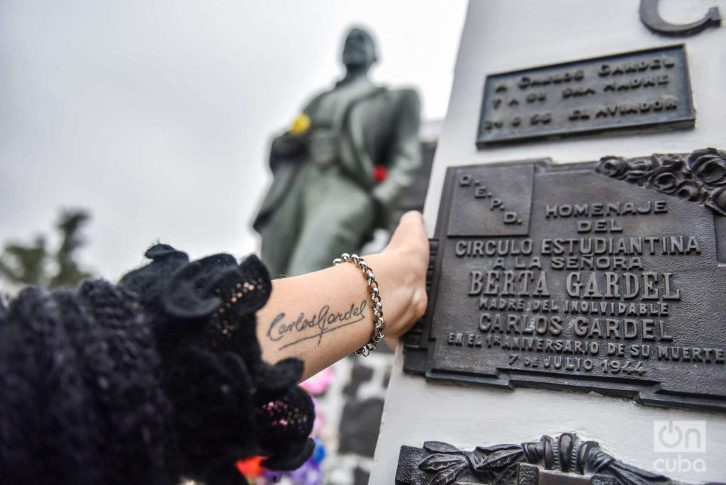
the silver bead bracelet at [373, 297] actual length (centimetres)	6.9
the silver bead bracelet at [373, 297] distance to camera (centimetres)	57.3
